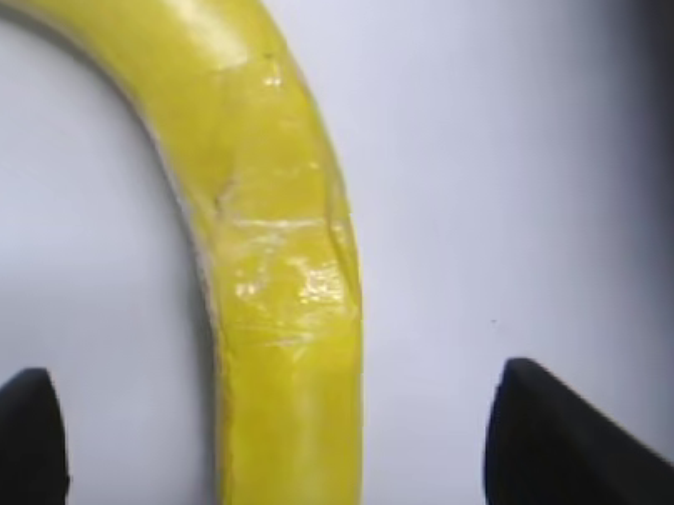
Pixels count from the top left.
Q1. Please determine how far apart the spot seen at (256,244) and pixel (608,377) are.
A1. Best guess: 9.9 cm.

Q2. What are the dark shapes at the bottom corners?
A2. Likely the gripper's fingers

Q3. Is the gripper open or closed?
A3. Open

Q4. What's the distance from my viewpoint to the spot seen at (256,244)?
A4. 15.3 cm, roughly.

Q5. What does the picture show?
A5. A curved, shiny yellow object with a creased surface lies on a pale surface, with dark gripper fingers at the lower left and right.

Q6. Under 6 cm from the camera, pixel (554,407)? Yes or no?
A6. no

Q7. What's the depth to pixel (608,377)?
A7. Somewhere near 20.2 cm.

